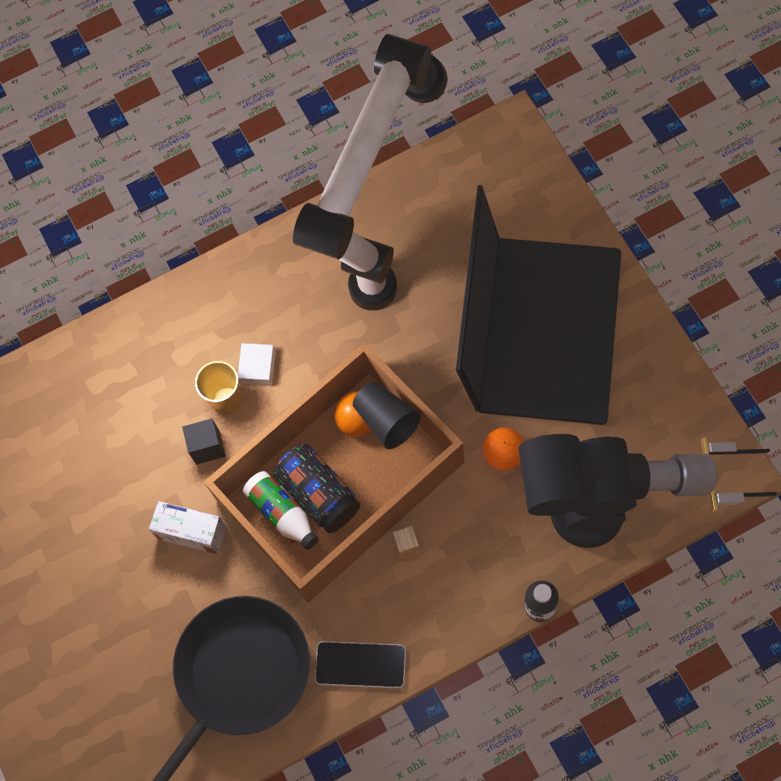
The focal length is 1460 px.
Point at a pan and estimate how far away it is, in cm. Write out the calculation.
Position in the image: (237, 670)
Edge pixels: (174, 683), (295, 704)
Span in pixels = sqrt((295 - 174)^2 + (704 - 683)^2) = 123 px
Physical span ≈ 21.4 cm
Depth = focal length * physical span / span in pixels = 1460 * 21.4 / 123 = 254.0 cm
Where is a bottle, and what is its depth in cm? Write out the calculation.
Position in the image: (541, 600)
Edge pixels: (524, 599), (557, 602)
Span in pixels = sqrt((557 - 524)^2 + (602 - 599)^2) = 33 px
Physical span ≈ 5.5 cm
Depth = focal length * physical span / span in pixels = 1460 * 5.5 / 33 = 243.3 cm
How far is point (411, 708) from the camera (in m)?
3.123
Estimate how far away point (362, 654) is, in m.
2.554
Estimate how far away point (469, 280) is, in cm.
254.0
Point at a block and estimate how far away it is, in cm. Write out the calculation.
Position in the image: (204, 441)
Edge pixels: (187, 446), (220, 437)
Span in pixels = sqrt((220 - 187)^2 + (446 - 437)^2) = 34 px
Physical span ≈ 6.2 cm
Depth = focal length * physical span / span in pixels = 1460 * 6.2 / 34 = 266.2 cm
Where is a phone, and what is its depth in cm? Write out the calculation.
Position in the image: (360, 665)
Edge pixels: (315, 662), (405, 666)
Span in pixels = sqrt((405 - 315)^2 + (666 - 662)^2) = 90 px
Physical span ≈ 15.7 cm
Depth = focal length * physical span / span in pixels = 1460 * 15.7 / 90 = 254.7 cm
